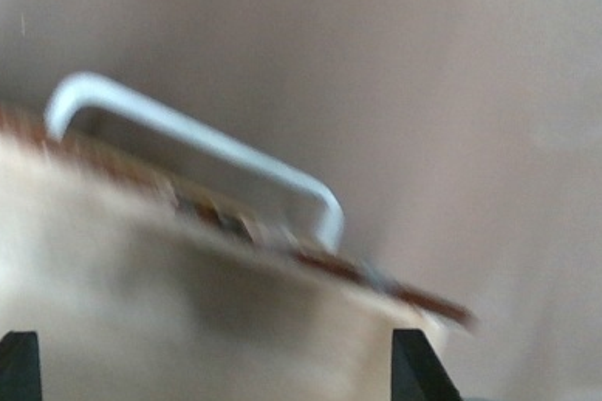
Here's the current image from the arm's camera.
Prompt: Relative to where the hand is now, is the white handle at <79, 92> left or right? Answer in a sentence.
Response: With the gripper as reference, the white handle at <79, 92> sits to the left.

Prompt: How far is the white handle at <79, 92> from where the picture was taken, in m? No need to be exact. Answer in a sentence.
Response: Measured from the camera, the white handle at <79, 92> is 0.43 meters away.

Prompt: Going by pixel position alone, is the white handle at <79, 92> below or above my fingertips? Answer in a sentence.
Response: In the 2D image, the white handle at <79, 92> is above the fingertips.

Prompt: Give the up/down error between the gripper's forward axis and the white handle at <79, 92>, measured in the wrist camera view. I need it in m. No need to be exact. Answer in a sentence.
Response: In the wrist camera image, the vertical offset of the white handle at <79, 92> from the gripper's pointing line is 0.06 meters up.

